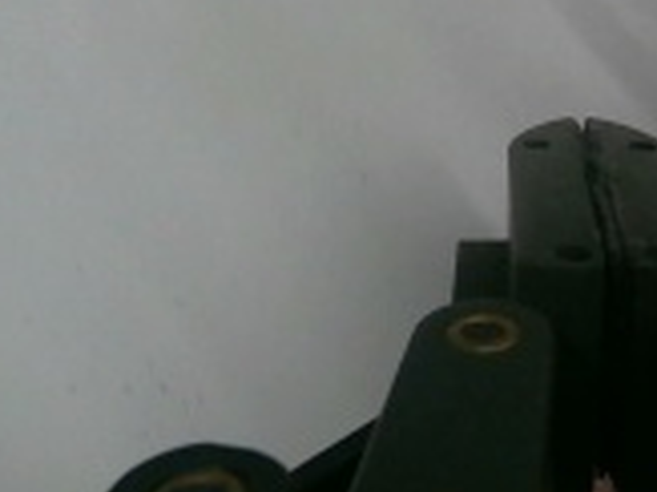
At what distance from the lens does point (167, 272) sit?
121 millimetres

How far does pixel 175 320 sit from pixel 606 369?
6.0 cm

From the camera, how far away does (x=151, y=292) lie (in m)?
0.120

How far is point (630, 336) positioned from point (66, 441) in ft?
0.237

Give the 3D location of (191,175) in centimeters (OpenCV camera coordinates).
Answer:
(-1.8, -1.0, 12.4)

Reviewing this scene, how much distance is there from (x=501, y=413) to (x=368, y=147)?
66 mm

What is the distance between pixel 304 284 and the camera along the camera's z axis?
11.9 cm

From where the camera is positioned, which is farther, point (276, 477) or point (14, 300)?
point (14, 300)

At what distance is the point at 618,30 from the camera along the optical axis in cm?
12.5

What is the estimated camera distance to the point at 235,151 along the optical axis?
0.124 metres

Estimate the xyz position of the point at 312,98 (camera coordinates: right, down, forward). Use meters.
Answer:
(-0.002, -0.021, 0.126)

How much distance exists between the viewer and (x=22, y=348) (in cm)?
12.0

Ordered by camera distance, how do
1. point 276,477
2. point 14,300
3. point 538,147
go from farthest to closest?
point 14,300
point 538,147
point 276,477

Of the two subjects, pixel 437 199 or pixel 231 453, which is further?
pixel 437 199

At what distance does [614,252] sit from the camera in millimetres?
79

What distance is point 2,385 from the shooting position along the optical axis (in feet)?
0.389

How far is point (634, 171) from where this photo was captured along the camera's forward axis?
8.9cm

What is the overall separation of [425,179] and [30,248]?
5.2cm

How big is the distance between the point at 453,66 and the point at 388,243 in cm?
2.8

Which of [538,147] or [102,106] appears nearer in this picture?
[538,147]

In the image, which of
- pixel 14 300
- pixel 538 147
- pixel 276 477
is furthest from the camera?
pixel 14 300

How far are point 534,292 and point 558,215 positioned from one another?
0.010 meters

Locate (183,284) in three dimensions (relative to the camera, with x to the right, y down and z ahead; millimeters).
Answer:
(-18, 5, 120)
